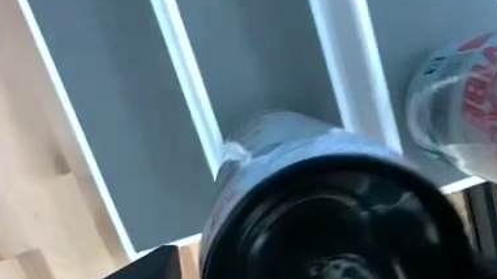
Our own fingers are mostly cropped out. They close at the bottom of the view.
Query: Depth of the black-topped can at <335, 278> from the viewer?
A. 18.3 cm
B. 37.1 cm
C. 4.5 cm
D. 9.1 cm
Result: D
